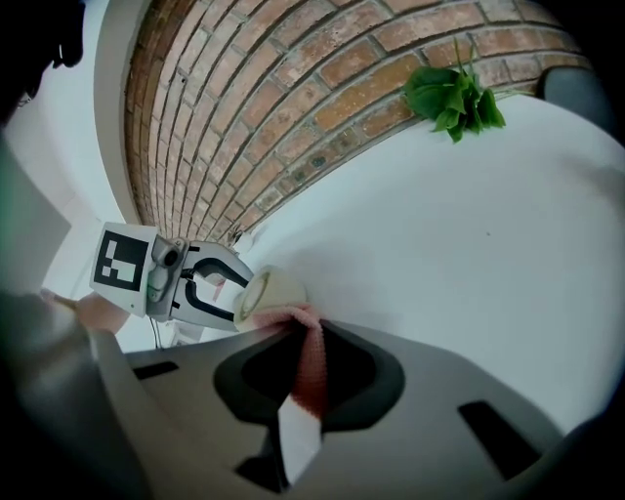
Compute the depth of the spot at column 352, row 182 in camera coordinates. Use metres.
Around 0.227 metres.
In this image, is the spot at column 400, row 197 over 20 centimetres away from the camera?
No.
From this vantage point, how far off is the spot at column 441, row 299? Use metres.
Around 0.067 metres.
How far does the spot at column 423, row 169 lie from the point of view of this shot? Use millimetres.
Around 131 millimetres.
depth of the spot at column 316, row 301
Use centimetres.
Around 13.7 centimetres.
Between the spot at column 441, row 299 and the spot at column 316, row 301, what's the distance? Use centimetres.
Around 10.2 centimetres.
